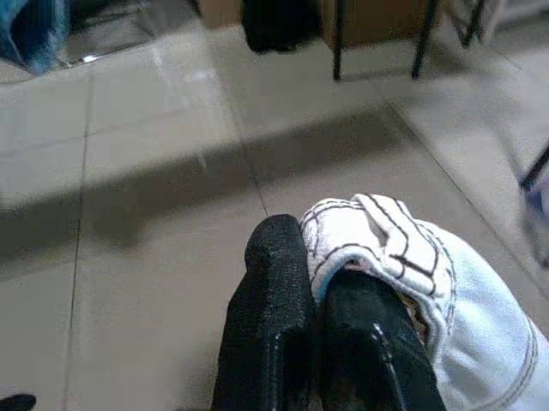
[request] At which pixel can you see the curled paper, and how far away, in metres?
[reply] I'd need a view that shows the curled paper, and this one doesn't.
